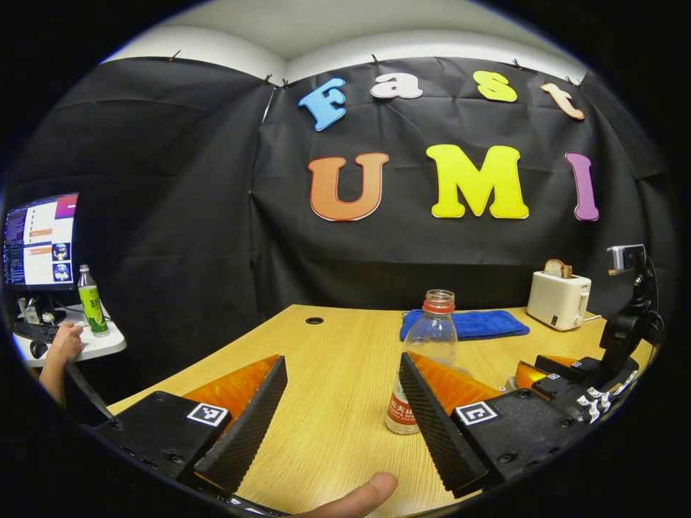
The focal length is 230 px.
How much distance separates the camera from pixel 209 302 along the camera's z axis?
27.18 inches

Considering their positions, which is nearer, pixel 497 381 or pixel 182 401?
pixel 182 401

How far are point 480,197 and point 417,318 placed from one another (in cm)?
47.0

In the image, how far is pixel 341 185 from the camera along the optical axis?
0.783m

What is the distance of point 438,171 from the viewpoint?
663mm

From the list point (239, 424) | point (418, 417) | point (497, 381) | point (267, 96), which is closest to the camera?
point (239, 424)

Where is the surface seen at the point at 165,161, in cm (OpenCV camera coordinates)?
(-62.8, -39.1, 54.7)

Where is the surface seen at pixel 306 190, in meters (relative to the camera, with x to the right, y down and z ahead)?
(-0.144, -0.293, 0.820)

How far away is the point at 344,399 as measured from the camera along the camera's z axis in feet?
0.925

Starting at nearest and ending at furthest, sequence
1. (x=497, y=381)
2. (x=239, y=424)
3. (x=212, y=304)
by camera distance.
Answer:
1. (x=239, y=424)
2. (x=497, y=381)
3. (x=212, y=304)

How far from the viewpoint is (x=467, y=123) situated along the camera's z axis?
0.615m

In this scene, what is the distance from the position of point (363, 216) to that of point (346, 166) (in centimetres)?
23.2

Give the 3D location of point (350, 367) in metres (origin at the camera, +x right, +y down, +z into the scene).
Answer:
(0.010, 0.227, 0.378)

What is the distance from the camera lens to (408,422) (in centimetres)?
18.8

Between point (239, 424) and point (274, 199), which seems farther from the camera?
point (274, 199)

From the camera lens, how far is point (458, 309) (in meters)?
0.672

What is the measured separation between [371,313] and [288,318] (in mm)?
256

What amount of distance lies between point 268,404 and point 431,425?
0.270 feet

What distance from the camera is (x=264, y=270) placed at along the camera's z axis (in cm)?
85.7

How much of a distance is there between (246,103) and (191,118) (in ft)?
1.036

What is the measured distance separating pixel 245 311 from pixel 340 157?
0.760 meters

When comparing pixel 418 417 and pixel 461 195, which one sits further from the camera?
pixel 461 195

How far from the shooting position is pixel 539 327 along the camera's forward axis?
439 mm
